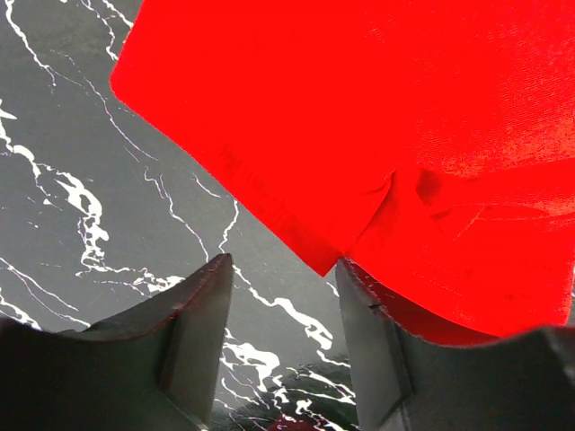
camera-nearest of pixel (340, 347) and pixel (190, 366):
pixel (190, 366)
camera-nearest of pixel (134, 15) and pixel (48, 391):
pixel (48, 391)
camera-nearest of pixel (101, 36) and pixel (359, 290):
pixel (359, 290)
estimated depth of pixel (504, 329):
15.5 centimeters
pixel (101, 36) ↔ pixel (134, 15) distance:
1.7 centimeters
